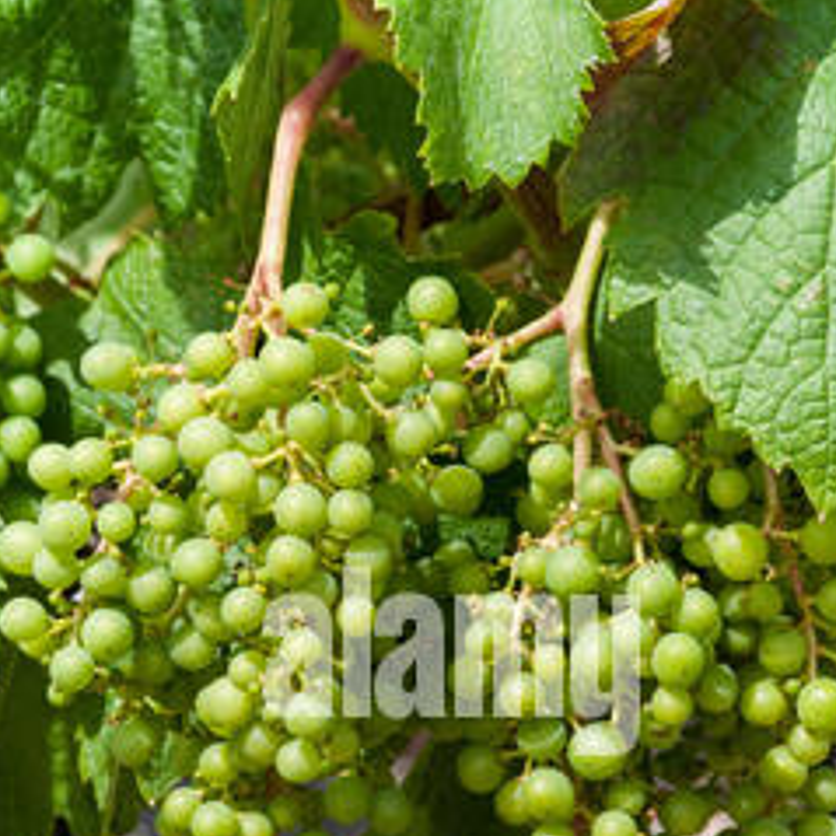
What's the minimum gripper opening that fits around the cluster stem located at (285, 190)? Measure in inches.

Roughly 0.2 inches.

If I'm looking through this camera, how far away is the green leaf located at (764, 236)? Measure in inches.

Roughly 23.0 inches.

If you measured the vine stem located at (578, 365) with a tape, what would you get along its longest side? Measure in inches.

Roughly 2.9 inches.

Depth to the vine stem located at (578, 365), please. Measure in inches.

Roughly 23.6 inches.

wondering how long the cluster stem located at (285, 190) is
Measure in inches.

Roughly 2.7 inches.

